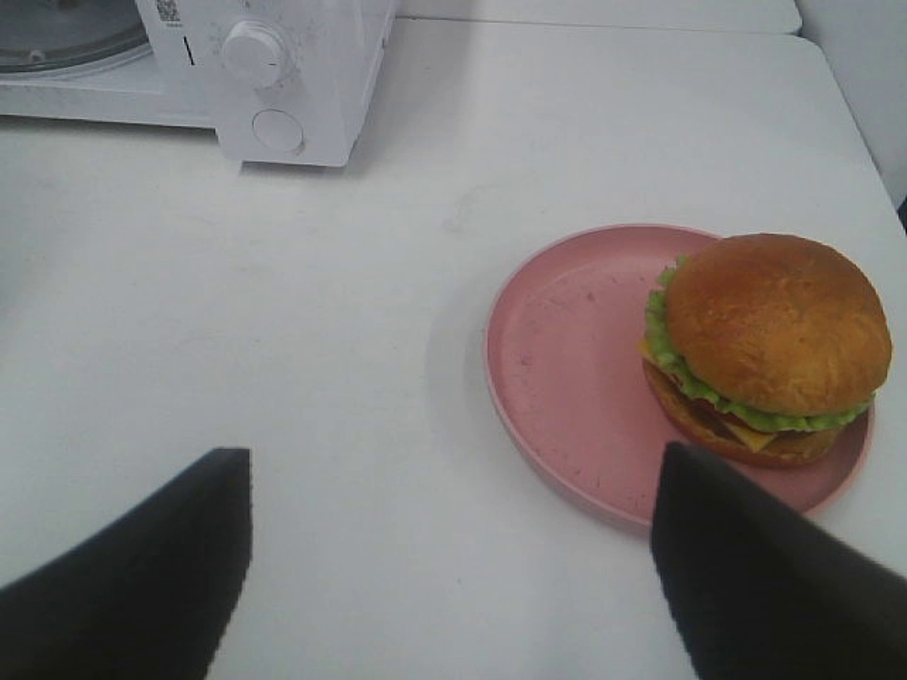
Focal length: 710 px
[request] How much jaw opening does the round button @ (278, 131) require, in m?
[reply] around 0.035 m
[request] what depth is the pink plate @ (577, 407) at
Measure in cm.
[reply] around 39.2 cm
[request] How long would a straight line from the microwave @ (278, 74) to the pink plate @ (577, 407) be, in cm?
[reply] around 27.5 cm
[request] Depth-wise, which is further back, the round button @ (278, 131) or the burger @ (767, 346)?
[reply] the round button
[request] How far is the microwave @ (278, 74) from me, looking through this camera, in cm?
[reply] around 44.8 cm
